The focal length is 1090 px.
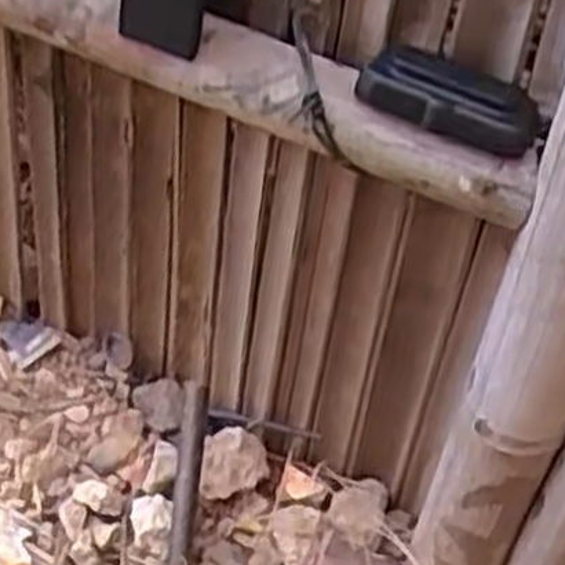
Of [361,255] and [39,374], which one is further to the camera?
[39,374]

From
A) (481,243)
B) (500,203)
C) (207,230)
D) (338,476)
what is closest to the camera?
(500,203)

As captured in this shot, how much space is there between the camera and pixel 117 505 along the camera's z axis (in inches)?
36.86

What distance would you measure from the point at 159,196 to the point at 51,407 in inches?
9.26

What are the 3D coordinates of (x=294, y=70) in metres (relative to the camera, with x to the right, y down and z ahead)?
(0.007, -0.139, 0.728)

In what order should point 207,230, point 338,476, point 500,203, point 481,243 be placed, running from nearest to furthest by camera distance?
point 500,203
point 481,243
point 207,230
point 338,476

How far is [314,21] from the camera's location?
0.75 m

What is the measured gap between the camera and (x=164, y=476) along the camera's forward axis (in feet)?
3.10

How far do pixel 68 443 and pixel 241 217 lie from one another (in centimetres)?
27.9

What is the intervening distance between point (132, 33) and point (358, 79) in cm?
15.9

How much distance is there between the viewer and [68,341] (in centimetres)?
103.8

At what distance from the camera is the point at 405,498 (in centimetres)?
97.4

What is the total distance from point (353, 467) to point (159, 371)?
0.20 meters

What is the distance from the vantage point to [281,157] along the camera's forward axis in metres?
0.80

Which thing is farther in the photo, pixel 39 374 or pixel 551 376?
pixel 39 374

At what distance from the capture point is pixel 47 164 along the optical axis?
0.94 m

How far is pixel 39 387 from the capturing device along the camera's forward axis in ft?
3.29

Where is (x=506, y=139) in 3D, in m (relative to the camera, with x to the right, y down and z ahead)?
(0.139, -0.088, 0.688)

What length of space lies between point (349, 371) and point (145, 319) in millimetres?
202

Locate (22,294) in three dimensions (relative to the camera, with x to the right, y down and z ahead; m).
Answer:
(-0.263, 0.012, 1.092)

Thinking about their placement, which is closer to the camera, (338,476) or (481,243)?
(481,243)

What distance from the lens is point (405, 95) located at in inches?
27.28

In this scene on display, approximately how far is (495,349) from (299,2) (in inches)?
10.75
